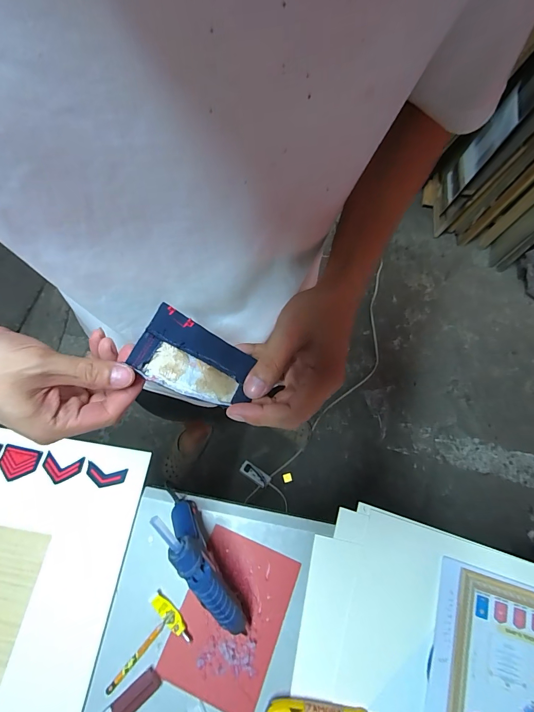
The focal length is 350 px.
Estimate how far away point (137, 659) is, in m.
0.47
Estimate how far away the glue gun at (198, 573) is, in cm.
44.9
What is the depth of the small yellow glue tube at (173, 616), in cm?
48.9
